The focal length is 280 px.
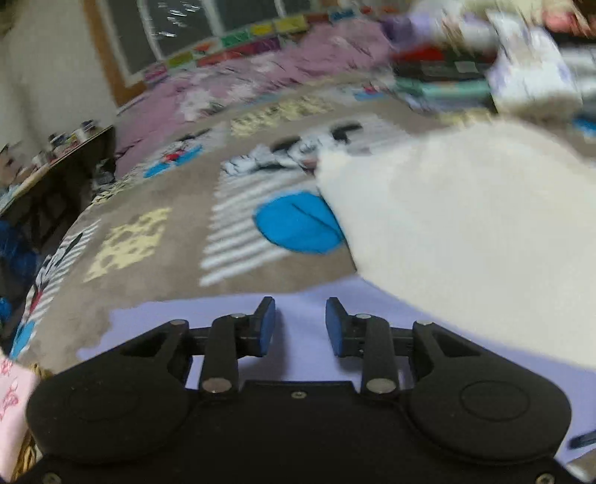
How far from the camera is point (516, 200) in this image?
18.5 cm

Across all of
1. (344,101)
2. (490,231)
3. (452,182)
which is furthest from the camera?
(344,101)

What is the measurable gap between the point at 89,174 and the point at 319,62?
1.622m

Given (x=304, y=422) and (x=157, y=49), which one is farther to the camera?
(x=157, y=49)

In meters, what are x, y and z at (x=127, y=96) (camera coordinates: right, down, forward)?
(-1.073, -0.888, 1.307)

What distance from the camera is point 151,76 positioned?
4.118ft

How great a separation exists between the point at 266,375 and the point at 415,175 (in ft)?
0.696

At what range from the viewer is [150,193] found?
1.581 ft

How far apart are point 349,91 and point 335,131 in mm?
398

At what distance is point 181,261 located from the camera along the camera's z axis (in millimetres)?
260

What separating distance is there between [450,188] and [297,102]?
67.7 cm

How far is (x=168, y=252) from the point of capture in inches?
11.12

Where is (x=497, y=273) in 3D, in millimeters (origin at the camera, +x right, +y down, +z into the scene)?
(127, 22, 144)

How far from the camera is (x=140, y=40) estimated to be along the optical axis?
112.7cm

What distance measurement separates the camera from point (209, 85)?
1164 mm

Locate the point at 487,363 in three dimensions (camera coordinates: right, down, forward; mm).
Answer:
(52, 34, 58)

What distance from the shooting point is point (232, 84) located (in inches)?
45.47

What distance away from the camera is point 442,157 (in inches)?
9.95

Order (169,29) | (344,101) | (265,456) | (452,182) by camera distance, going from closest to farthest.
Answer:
1. (265,456)
2. (452,182)
3. (344,101)
4. (169,29)

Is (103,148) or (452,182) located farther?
(103,148)

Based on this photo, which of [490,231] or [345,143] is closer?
[490,231]

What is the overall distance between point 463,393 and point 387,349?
0.093 feet

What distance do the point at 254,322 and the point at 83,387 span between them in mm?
67
